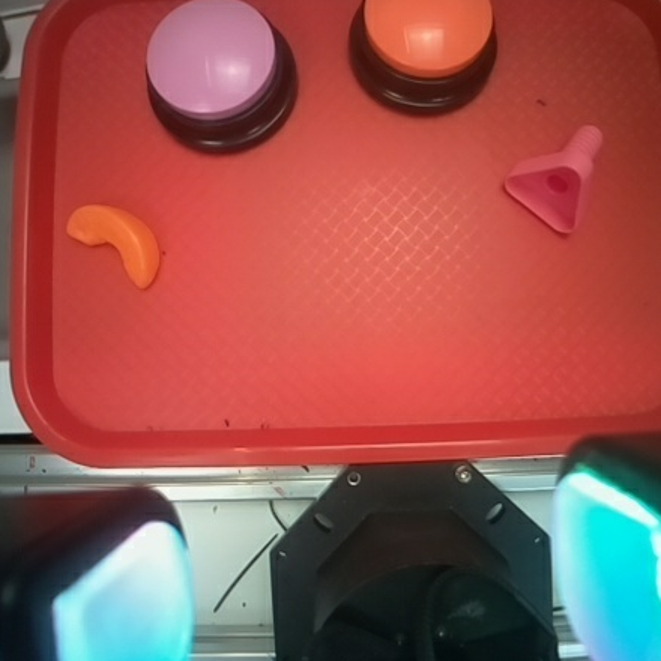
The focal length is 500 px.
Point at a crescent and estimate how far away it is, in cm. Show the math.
Position in the image: (132, 236)
Endpoints: (79, 208), (158, 268)
Apparent span = √((158 - 79)² + (268 - 208)²) = 99 px
Physical span ≈ 5.7 cm
Distance from the camera = focal length × physical span / apparent span = 500 × 5.7 / 99 = 28.8 cm
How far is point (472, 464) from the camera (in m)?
0.264
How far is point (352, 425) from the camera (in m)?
0.279
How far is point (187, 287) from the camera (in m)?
0.281
